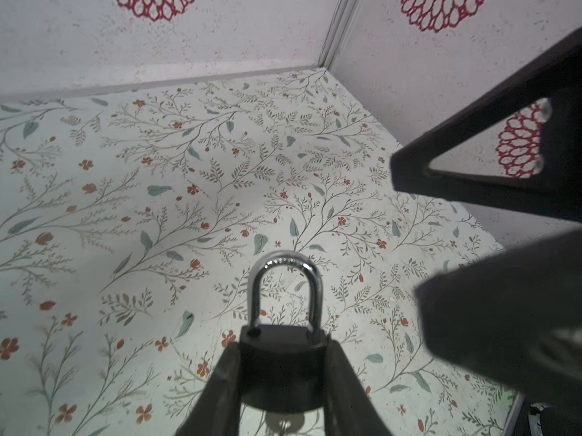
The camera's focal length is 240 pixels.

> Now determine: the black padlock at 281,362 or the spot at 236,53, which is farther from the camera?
spot at 236,53
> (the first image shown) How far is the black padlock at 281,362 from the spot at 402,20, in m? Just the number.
0.710
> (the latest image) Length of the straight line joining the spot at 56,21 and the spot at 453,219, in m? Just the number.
0.752
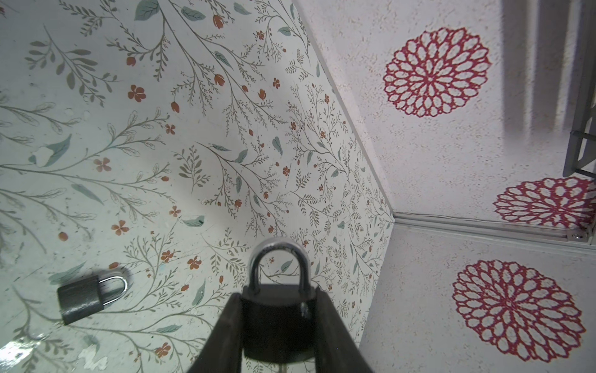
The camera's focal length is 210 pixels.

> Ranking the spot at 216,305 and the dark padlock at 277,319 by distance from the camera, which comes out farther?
spot at 216,305
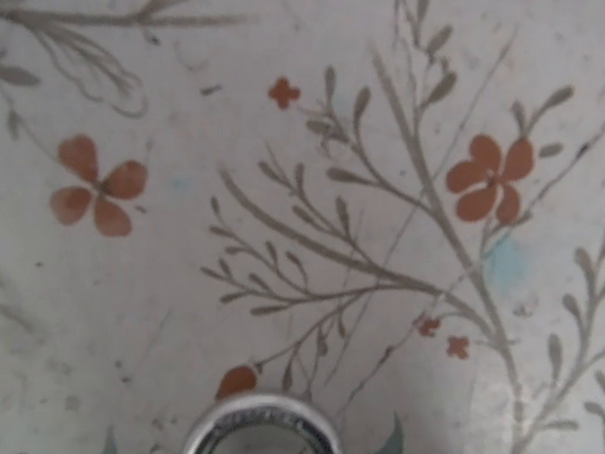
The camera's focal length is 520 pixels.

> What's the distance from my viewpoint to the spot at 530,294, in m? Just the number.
0.080
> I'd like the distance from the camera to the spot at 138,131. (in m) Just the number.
0.077
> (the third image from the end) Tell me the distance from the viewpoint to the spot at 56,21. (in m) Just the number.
0.350
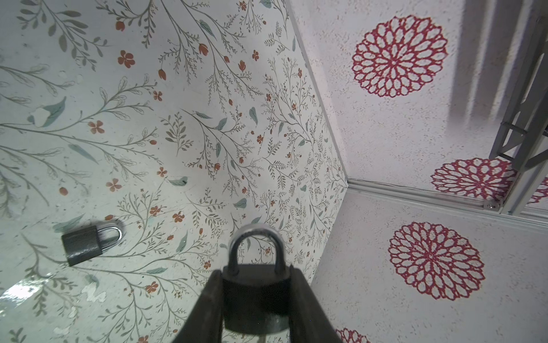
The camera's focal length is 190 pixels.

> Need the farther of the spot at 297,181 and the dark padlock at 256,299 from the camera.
spot at 297,181
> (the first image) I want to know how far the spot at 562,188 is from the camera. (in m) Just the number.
0.097
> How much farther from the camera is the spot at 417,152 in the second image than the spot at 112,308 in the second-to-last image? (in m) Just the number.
0.468
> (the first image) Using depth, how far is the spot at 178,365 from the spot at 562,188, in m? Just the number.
0.310
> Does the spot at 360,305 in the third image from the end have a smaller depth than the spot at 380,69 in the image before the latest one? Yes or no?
no
